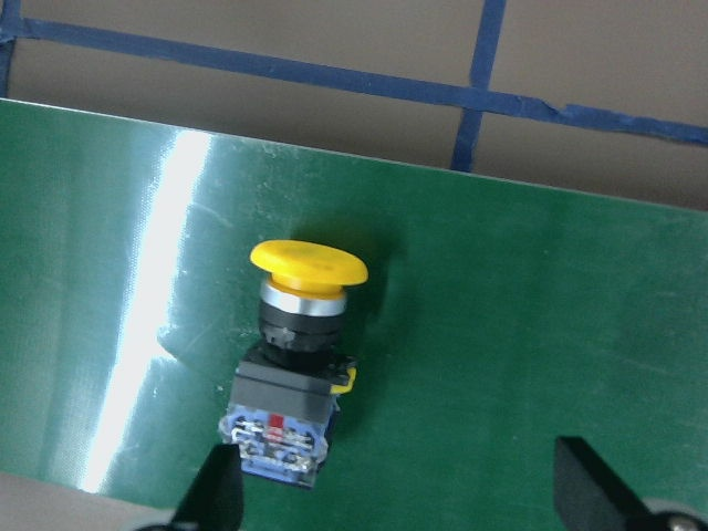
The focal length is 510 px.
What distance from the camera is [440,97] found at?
0.244m

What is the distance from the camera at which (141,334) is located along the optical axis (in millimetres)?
201

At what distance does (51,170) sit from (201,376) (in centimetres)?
9.9

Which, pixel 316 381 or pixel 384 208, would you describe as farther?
pixel 384 208

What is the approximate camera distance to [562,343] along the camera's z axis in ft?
0.604

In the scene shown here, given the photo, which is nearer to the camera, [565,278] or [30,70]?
[565,278]

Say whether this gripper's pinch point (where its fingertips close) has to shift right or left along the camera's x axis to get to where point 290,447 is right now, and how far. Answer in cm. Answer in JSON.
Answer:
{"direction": "left", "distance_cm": 3.3}

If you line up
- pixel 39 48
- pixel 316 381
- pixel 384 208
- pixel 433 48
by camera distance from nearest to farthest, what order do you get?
pixel 316 381 < pixel 384 208 < pixel 433 48 < pixel 39 48

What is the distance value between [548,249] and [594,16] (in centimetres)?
12.7

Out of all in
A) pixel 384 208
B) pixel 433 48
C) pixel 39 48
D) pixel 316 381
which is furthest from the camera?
pixel 39 48

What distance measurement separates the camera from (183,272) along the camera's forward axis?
197 mm

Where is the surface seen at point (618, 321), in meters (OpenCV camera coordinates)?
(0.093, 0.020, 0.182)

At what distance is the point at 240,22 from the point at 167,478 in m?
0.209

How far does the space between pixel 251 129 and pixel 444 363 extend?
0.149m

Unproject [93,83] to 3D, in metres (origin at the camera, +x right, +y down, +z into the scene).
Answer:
(-0.134, -0.093, 0.262)

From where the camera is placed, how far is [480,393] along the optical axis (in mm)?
189

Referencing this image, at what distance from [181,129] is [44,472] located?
149 mm

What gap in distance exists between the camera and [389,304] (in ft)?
0.622

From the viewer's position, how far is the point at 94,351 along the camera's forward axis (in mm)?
203

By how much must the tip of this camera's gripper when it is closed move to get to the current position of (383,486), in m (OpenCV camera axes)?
(-0.002, 0.026, 0.034)

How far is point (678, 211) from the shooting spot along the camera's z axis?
0.573 feet

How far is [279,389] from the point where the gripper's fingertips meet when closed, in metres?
0.041

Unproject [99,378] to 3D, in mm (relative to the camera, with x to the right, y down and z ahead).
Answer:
(-102, 45, 204)

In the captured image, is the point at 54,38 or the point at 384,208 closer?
the point at 384,208

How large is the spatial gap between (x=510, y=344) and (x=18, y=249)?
0.637 ft

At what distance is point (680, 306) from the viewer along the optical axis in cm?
17.9

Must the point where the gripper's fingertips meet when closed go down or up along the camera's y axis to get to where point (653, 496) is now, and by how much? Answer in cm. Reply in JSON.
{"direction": "down", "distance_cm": 2.5}
